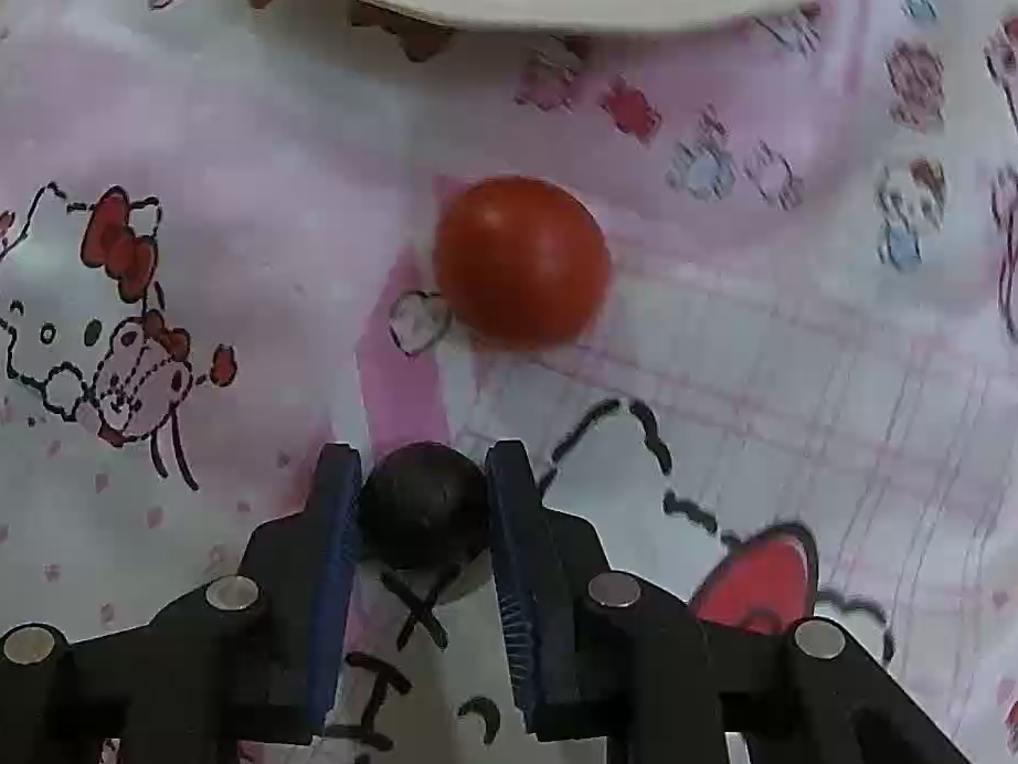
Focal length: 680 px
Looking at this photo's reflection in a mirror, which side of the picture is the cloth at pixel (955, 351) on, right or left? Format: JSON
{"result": "left"}

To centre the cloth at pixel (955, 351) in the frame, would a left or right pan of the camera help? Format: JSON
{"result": "right"}

